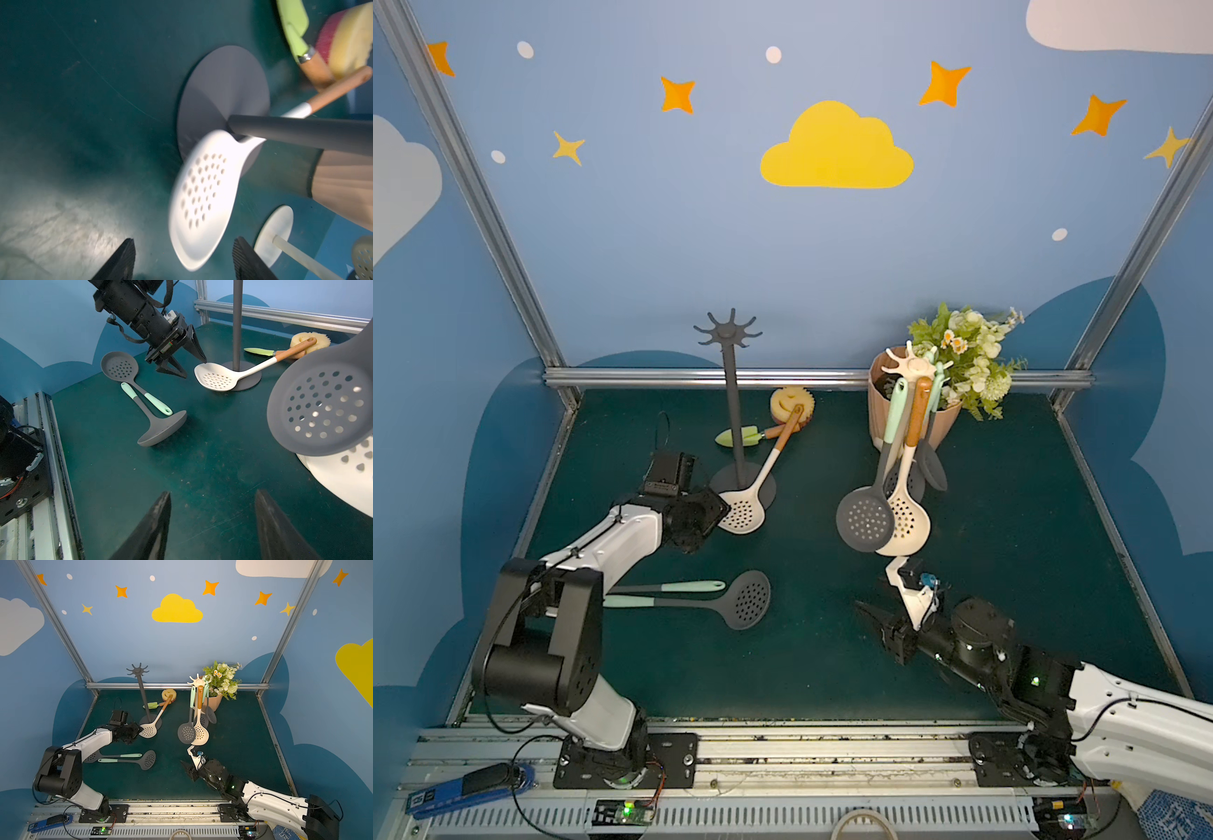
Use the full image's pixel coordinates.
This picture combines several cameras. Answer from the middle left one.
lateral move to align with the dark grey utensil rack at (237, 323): Right 2.2 inches.
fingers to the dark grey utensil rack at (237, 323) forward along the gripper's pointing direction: 13.1 inches.
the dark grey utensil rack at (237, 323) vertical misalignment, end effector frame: Up 3.7 inches.
